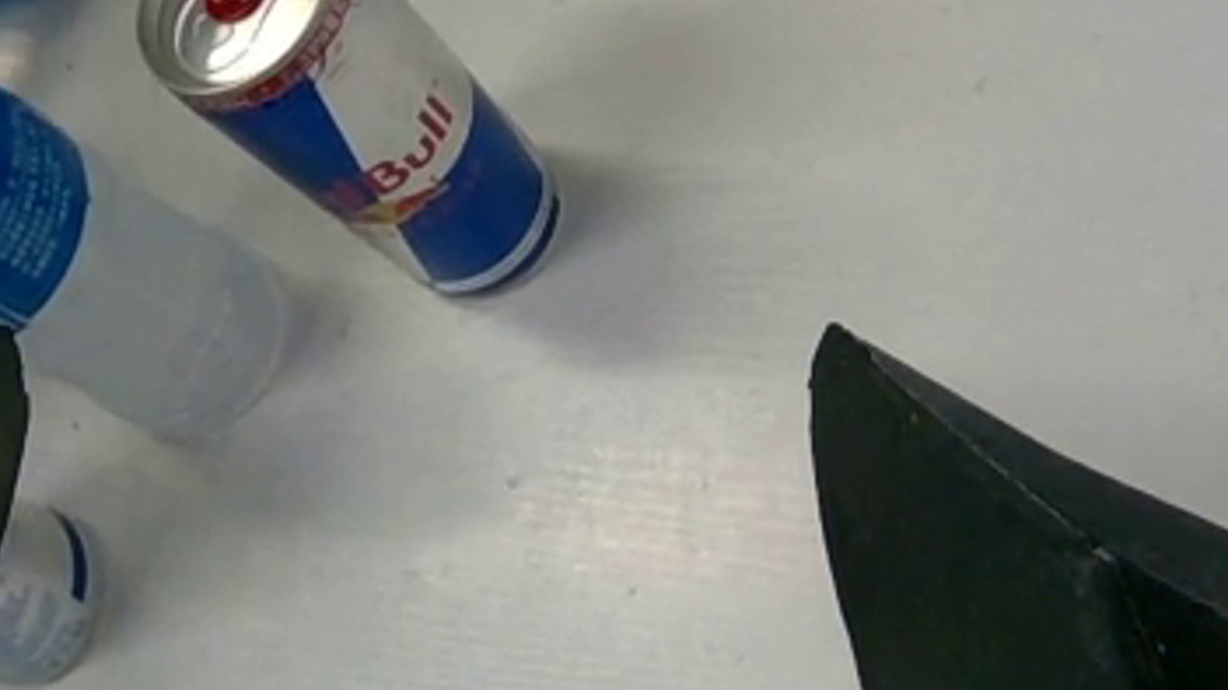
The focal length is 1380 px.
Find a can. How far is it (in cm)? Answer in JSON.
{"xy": [271, 26], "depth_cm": 29.4}
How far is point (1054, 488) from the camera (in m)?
0.099
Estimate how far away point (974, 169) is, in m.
0.350
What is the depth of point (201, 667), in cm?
38.9
